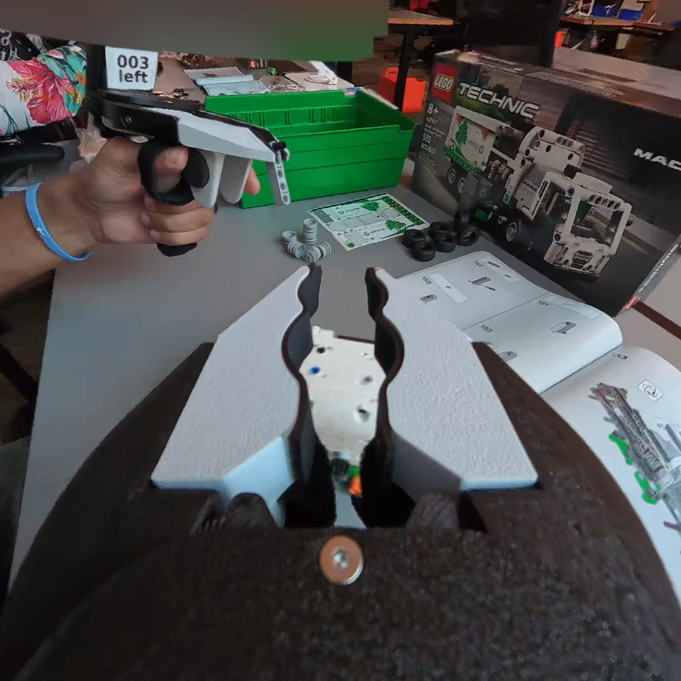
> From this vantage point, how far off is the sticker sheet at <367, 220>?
Roughly 51.7 centimetres
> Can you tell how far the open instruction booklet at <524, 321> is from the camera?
Roughly 36.3 centimetres
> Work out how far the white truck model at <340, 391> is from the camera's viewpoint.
Roughly 21.4 centimetres
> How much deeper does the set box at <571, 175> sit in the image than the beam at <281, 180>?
Roughly 13.7 centimetres
